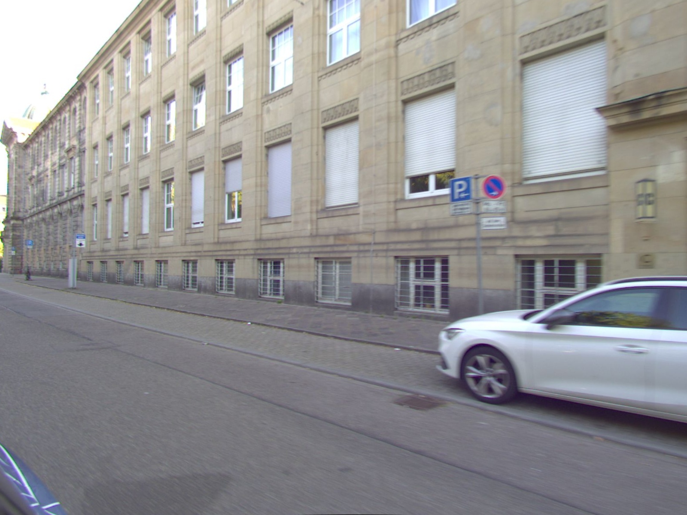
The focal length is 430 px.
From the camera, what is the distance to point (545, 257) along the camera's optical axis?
8704mm

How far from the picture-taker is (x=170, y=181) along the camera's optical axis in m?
22.8

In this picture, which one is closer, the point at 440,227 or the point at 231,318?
the point at 440,227

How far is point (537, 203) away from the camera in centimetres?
889

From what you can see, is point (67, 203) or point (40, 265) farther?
point (40, 265)

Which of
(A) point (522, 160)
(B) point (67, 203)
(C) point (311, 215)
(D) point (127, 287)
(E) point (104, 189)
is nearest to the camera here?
(A) point (522, 160)

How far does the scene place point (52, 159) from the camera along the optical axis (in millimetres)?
43616

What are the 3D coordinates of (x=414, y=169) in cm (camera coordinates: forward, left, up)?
(1143, -192, 230)

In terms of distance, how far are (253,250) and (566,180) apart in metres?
11.2

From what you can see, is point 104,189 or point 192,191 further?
point 104,189

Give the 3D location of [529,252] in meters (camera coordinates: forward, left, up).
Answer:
(8.71, -3.82, 0.09)

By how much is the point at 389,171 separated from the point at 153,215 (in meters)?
16.7

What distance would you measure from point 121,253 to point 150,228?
4.93 meters

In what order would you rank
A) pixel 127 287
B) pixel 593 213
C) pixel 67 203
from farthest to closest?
1. pixel 67 203
2. pixel 127 287
3. pixel 593 213

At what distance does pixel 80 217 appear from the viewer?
1404 inches

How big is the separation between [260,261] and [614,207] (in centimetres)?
1162

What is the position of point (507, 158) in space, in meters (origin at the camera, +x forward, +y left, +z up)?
(9.29, -3.60, 2.12)

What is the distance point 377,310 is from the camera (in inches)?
458

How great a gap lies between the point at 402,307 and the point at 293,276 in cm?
441

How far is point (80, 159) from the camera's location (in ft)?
118

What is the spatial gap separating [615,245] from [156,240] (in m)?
21.8

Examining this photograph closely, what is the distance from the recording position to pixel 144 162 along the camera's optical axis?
2509 cm

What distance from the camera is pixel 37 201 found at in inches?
1911
